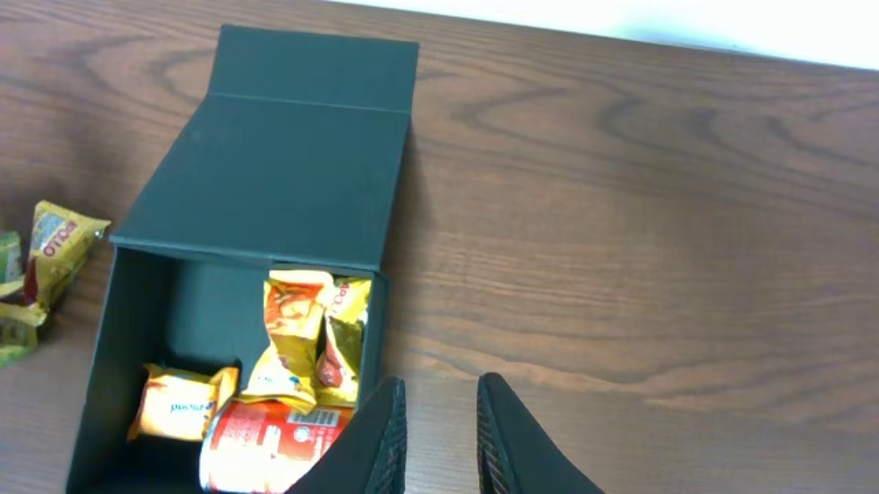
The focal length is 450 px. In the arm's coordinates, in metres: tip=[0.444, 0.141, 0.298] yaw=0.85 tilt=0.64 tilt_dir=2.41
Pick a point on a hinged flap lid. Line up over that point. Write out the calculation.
Hinged flap lid: pixel (297, 151)
Going straight down, the gripper lands at: (434, 358)
Error right in the picture ~ -0.122 m
Error up in the picture ~ 0.177 m
Picture right, in the arm's axes = (cos(yaw), sin(yaw)) = (cos(0.85), sin(0.85)) = (0.660, 0.751)
Picture up, in the arm's axes = (-sin(yaw), cos(yaw)) = (-0.751, 0.660)
Move = error right * picture right + error up * picture up = -0.122 * (0.660, 0.751) + 0.177 * (-0.751, 0.660) = (-0.213, 0.025) m
Goal = tip + move = (0.444, 0.141) + (-0.213, 0.025) = (0.231, 0.166) m
Length of the move = sqrt((-0.213)**2 + 0.025**2) = 0.214 m
Lined up before moving (within 0.02 m)? 0.214 >= 0.02, so no
